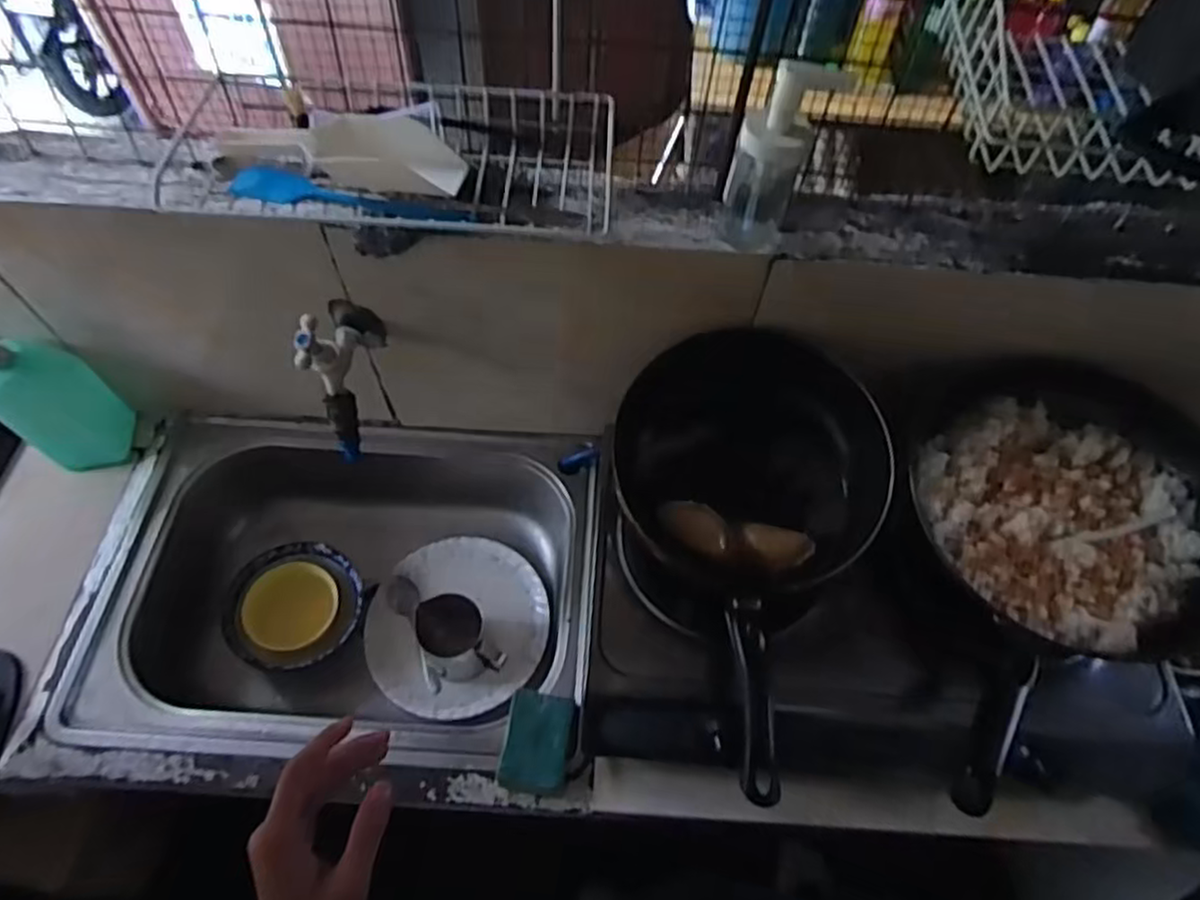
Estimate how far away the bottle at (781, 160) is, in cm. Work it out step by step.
Edges: (819, 63), (728, 244)
Real span ≈ 18.1 cm
Span in the image = √((819 − 728)² + (244 − 63)²) = 203 px
Focal length ≈ 710 px
Distance from the camera = focal length × real span / span in the image = 710 × 18.1 / 203 = 63.3 cm
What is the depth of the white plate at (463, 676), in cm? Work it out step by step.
Edges: (364, 629), (550, 629)
Real span ≈ 25.7 cm
Span in the image = 550 − 364 = 186 px
Distance from the camera = focal length × real span / span in the image = 710 × 25.7 / 186 = 98.1 cm
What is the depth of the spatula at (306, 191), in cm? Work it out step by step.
Edges: (232, 178), (471, 218)
Real span ≈ 20.7 cm
Span in the image = √((471 − 232)² + (218 − 178)²) = 242 px
Distance from the camera = focal length × real span / span in the image = 710 × 20.7 / 242 = 60.7 cm
